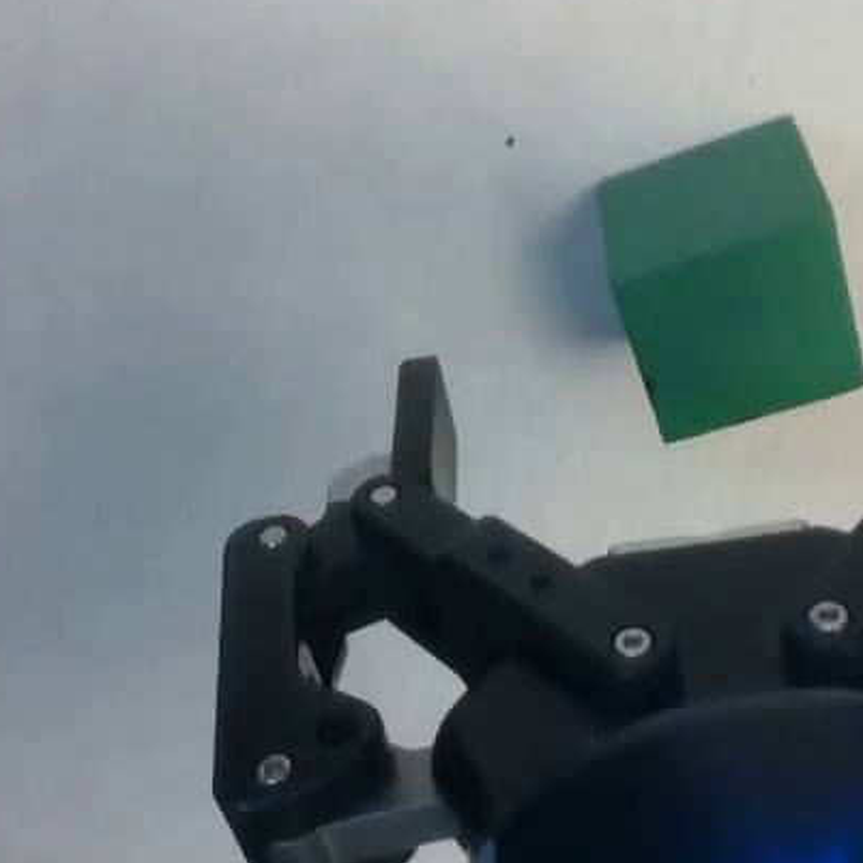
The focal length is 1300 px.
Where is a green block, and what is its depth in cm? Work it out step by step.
Location: (733, 278)
Opposite edges: (689, 151), (776, 412)
Size in the image = sqrt((776 - 689)**2 + (412 - 151)**2) = 275 px
True size ~ 6.5 cm
Distance from the camera = focal length * true size / size in the image = 1300 * 6.5 / 275 = 30.7 cm
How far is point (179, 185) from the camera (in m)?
0.327
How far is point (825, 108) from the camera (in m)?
0.315
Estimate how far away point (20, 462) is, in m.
0.383
